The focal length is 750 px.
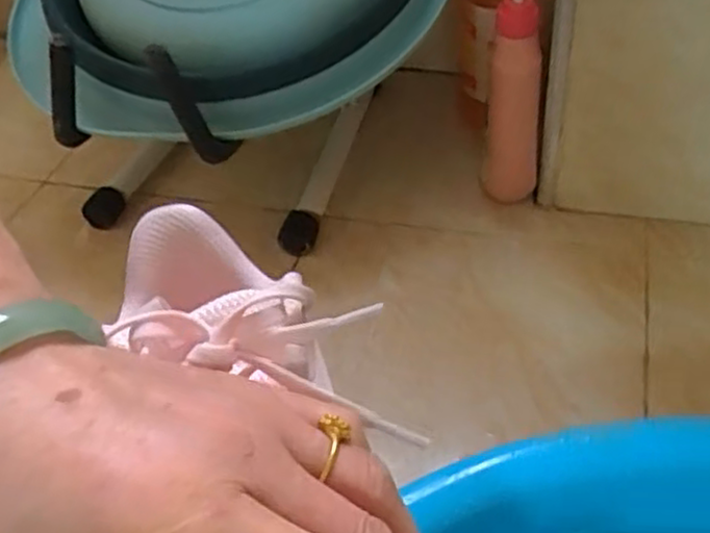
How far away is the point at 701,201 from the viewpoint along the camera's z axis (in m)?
0.643

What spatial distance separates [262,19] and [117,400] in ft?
1.417

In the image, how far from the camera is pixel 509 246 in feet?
2.206

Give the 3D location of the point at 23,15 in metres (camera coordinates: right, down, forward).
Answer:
(-0.281, -0.214, 0.650)

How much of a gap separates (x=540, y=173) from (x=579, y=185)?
0.119 ft

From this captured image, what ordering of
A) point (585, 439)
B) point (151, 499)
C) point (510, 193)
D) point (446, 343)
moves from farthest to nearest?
point (510, 193) > point (446, 343) > point (585, 439) > point (151, 499)

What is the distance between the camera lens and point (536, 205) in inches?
27.52

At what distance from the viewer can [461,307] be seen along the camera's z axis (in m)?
0.623

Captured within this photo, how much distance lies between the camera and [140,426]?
190 millimetres

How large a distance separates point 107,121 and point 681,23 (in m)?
0.440

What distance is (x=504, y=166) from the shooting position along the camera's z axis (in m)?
0.680

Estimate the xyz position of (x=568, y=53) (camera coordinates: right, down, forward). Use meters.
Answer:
(0.171, -0.170, 0.587)

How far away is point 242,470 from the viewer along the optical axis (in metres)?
0.189

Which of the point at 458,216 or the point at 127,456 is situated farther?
the point at 458,216

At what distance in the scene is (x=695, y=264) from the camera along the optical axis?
24.34 inches

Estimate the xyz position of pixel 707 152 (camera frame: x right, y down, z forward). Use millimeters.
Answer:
(295, -95, 612)

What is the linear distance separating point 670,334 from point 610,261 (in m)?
0.089

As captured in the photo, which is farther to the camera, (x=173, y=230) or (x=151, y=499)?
(x=173, y=230)

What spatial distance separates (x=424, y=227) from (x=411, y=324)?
112 millimetres

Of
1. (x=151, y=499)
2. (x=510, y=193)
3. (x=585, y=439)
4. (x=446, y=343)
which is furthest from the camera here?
(x=510, y=193)

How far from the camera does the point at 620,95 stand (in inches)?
23.11

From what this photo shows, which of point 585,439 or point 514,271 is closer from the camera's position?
point 585,439

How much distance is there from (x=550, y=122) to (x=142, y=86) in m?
0.334
